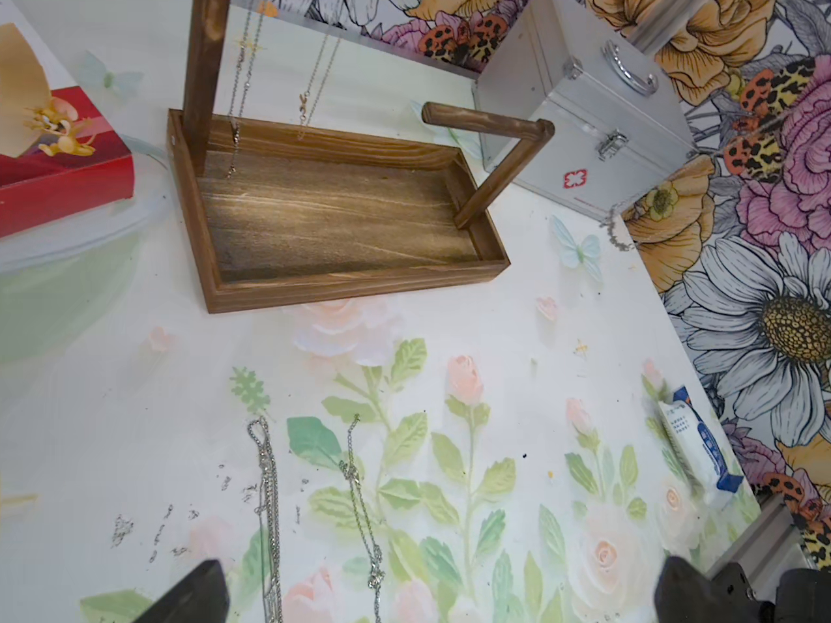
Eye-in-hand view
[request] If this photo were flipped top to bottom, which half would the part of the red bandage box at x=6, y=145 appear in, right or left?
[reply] left
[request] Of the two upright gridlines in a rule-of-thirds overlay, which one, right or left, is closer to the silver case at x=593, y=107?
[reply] right
